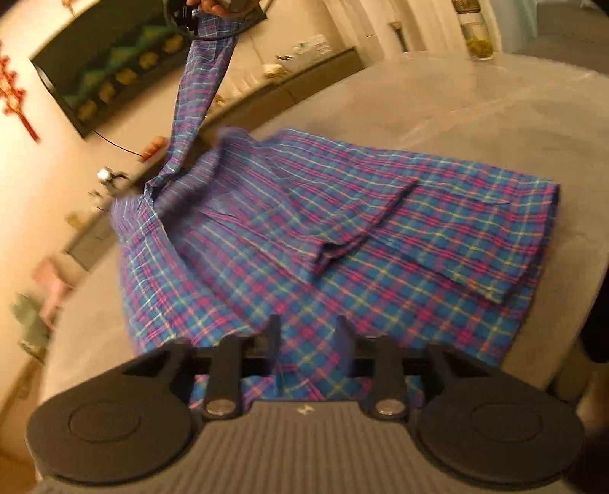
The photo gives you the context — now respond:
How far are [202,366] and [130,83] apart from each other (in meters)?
1.94

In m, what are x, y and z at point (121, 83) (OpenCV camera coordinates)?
(-1.155, -1.091, 1.214)

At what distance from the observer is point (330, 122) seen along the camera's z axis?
431mm

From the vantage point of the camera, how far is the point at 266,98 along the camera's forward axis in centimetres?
148.7

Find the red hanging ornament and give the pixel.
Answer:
(15, 95)

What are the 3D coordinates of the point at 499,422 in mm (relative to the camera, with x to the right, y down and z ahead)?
(46, 39, 47)

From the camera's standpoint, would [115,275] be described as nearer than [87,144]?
Yes

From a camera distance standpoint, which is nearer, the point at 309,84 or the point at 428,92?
the point at 428,92

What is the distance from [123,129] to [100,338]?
1.76m

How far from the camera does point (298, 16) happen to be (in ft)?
5.03

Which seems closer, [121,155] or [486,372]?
[486,372]

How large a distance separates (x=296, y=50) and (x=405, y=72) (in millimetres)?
1669

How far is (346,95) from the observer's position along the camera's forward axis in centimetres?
51.6

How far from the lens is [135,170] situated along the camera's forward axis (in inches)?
59.07

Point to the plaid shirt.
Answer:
(342, 227)

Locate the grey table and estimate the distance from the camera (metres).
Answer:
[475,106], 0.286 metres

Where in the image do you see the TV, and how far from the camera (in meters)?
(113, 64), 1.112 meters

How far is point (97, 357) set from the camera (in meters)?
0.29

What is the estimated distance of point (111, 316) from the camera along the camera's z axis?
33.6cm

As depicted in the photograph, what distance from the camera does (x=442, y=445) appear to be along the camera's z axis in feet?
0.15

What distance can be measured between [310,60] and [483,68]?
1.70 metres
